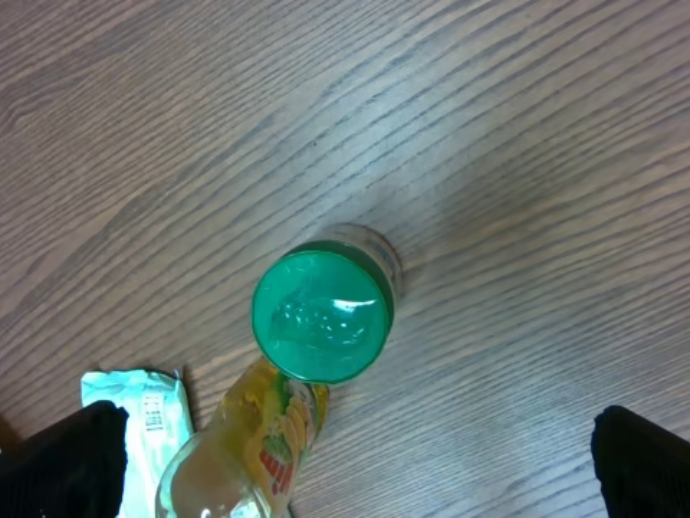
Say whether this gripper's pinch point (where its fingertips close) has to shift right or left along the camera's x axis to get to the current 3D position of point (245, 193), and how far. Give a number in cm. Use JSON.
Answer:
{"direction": "left", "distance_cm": 6.7}

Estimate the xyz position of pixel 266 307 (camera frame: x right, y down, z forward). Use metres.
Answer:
(-0.036, 0.022, 0.218)

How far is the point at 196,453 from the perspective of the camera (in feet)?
0.71

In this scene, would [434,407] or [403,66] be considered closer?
[403,66]

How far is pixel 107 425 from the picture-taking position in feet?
0.30

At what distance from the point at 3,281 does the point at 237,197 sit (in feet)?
0.62

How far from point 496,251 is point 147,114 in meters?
0.23

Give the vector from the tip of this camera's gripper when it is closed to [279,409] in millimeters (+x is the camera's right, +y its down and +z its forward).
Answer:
(-40, 46, 158)

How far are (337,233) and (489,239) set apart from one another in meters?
0.09

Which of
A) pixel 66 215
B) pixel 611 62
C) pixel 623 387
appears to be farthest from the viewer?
pixel 66 215

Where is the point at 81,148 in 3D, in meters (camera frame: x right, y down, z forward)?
(-0.170, -0.071, 0.310)

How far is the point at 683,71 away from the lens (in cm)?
23.7

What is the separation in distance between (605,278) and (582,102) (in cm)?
10.2

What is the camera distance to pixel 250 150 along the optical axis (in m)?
0.29

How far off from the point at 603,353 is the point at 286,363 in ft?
0.63

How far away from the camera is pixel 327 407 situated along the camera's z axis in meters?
0.32

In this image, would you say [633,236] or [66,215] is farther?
[66,215]

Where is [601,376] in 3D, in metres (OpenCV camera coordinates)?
(0.159, 0.073, 0.279)

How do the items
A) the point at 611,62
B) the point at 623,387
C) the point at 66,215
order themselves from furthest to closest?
the point at 66,215, the point at 623,387, the point at 611,62

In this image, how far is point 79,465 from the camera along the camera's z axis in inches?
3.26

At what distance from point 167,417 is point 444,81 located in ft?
0.90

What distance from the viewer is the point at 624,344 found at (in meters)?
0.27

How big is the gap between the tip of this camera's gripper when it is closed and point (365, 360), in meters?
0.12

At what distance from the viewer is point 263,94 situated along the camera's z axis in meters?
0.28

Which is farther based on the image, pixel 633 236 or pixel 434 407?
pixel 434 407

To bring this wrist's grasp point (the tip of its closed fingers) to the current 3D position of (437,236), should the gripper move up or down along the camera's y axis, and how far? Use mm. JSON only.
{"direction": "up", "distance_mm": 48}

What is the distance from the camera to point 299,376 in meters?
0.22
